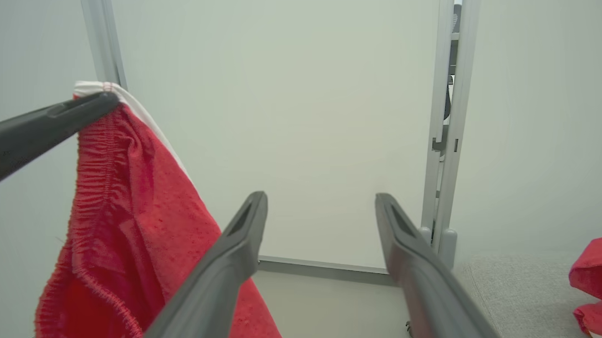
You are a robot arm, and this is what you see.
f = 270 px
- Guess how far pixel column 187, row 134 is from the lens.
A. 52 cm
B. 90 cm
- B
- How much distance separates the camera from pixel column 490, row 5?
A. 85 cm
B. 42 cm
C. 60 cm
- C
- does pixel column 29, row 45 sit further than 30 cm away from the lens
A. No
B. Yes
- B
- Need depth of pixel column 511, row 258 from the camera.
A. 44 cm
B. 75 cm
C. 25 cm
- A
